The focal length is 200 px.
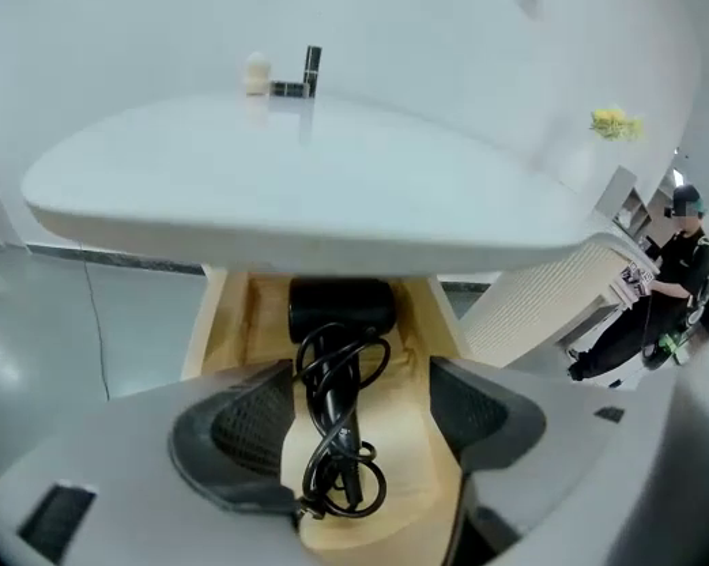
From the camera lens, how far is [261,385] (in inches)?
2.84

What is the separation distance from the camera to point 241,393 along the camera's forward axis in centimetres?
6.1

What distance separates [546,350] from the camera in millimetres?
933

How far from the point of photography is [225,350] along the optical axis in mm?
160

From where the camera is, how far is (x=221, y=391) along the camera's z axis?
0.060 m

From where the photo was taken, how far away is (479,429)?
0.173 feet

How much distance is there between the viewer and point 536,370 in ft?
2.771

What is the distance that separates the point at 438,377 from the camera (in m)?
0.080

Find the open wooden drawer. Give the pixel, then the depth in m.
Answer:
(237,321), 0.194 m

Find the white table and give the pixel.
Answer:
(298, 178)

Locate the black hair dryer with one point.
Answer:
[339, 312]
